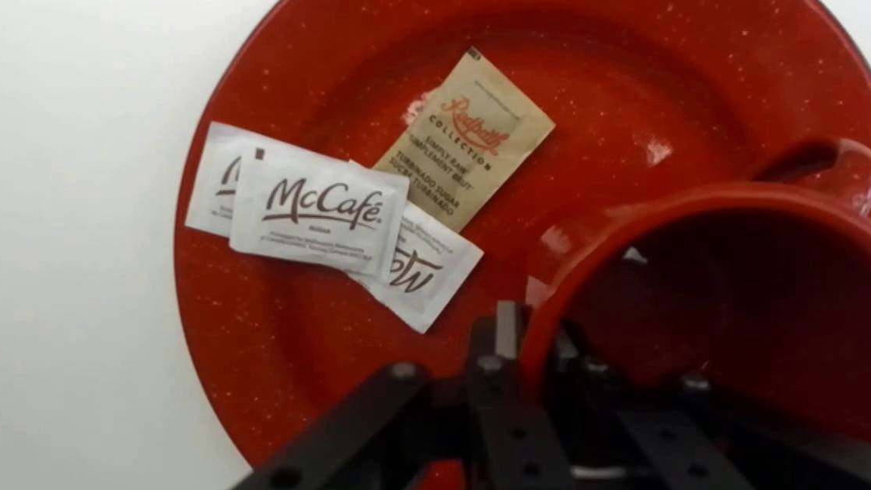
Hey, how wide's the brown packet? Use millimetres. Something like 57 mm.
From this vantage point, how far off is the brown packet? Use millimetres. Close to 217 mm.
